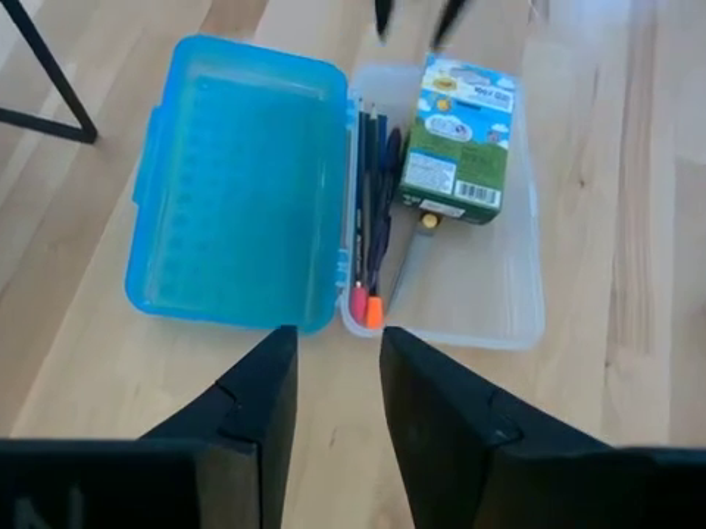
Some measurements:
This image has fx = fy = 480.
Is the pencil @ (372, 203) rightward of where the gripper currently is? Return JSON.

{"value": true}

Is the yellow-green crayon box @ (456, 140) beyond where the jaws end up after a 0.2 metres advance along their pointing direction? Return JSON.

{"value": true}

On which side, left or right, of the fingers is the yellow-green crayon box @ (456, 140)? Return JSON.

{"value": "right"}

Advance the TCP 0.1 metres along its approach direction: would it remain short of the pencil @ (372, 203)? Return JSON.

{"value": true}

